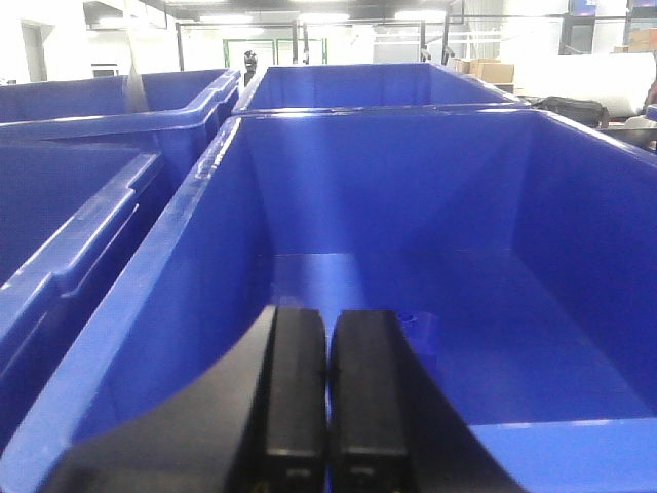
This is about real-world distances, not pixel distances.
A straight line from the point at x=302, y=300 to the point at x=327, y=295 would be 28 mm long.
A straight line from the point at x=208, y=385 to the point at x=63, y=124 would be 435 mm long.
A straight line from the point at x=590, y=185 to the point at x=222, y=122 would be 371 mm long.
In this image, the depth of the point at x=222, y=122 is roughly 564 mm.
Of the point at x=208, y=385 and the point at x=63, y=124, the one with the larger depth is the point at x=63, y=124.
In this image, the depth of the point at x=302, y=300 is roughly 511 mm.
The image puts the point at x=327, y=295 at a depth of 521 mm.
